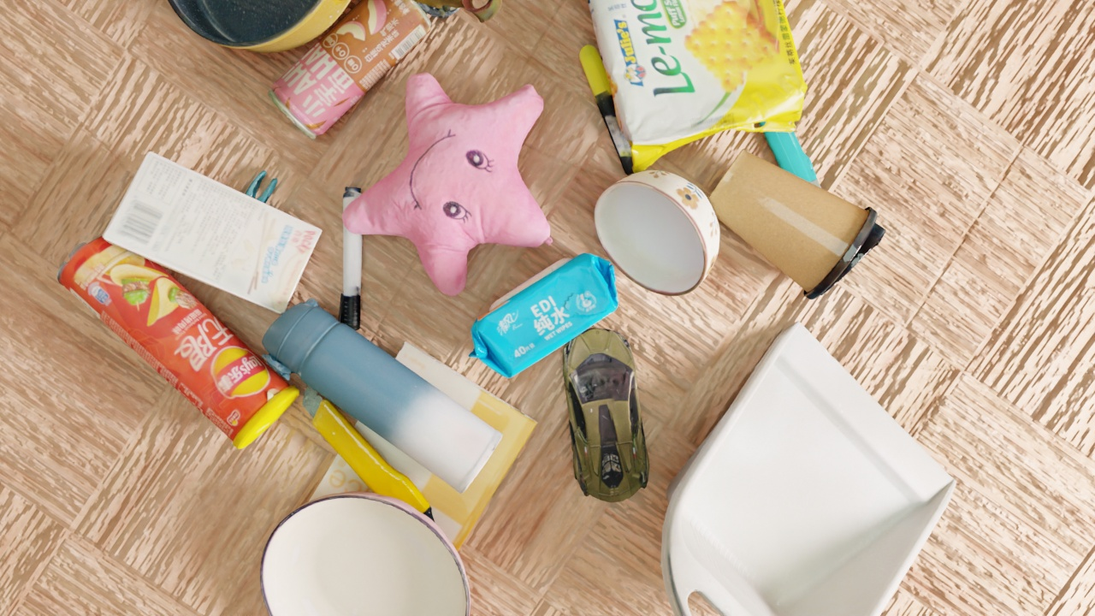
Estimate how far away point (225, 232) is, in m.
0.669
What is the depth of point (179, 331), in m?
0.655
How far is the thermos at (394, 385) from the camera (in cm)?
68.8
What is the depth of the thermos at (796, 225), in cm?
68.4
